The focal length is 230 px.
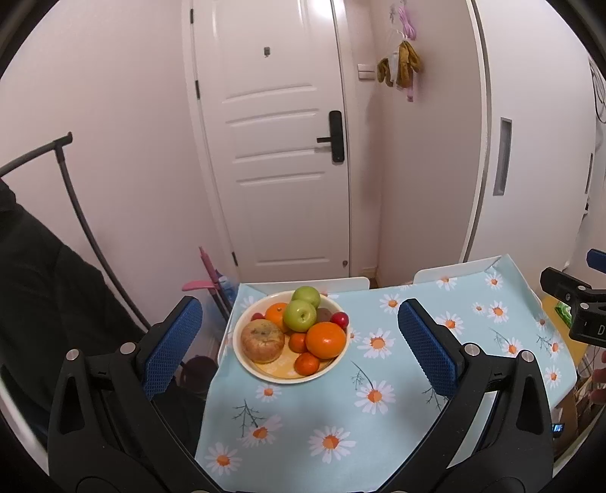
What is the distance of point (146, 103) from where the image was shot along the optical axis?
2.233ft

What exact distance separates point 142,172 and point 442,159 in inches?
40.19

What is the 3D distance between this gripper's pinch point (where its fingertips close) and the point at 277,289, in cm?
35.8

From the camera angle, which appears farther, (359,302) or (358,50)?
(358,50)

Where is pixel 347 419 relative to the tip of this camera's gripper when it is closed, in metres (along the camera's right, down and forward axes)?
(0.064, 0.227, 0.114)

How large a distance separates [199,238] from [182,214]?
7.66 inches

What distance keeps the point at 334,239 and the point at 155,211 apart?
39.51 inches

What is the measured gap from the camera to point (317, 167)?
3.948ft

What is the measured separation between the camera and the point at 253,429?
237 mm

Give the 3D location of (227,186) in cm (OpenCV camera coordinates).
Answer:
(-42.4, -25.8, 126.6)

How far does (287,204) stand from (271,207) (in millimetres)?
95

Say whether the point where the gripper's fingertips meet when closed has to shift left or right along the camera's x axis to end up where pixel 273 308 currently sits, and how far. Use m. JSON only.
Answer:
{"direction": "left", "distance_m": 0.049}

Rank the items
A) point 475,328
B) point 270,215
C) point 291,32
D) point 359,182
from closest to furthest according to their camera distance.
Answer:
point 475,328 → point 291,32 → point 359,182 → point 270,215

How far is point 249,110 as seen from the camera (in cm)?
106.2

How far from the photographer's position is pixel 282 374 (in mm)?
317

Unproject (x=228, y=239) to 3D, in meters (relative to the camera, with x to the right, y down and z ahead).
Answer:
(-0.466, 0.046, 1.434)

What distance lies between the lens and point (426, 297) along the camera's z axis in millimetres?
424

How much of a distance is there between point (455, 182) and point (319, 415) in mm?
612

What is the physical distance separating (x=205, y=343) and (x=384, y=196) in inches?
48.66

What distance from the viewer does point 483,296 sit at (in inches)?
15.19

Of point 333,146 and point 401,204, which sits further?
point 333,146

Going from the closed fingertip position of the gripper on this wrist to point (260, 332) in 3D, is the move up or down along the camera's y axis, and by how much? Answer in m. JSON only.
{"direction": "down", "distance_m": 0.118}

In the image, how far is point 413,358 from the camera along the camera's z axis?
31.3cm

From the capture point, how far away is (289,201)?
1.307 meters

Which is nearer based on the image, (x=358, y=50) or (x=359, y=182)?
(x=358, y=50)

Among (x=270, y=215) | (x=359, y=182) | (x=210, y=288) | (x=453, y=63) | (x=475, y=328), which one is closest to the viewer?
(x=475, y=328)

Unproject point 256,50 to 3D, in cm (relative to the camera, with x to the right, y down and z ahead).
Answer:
(-22.6, -91.2, 89.6)
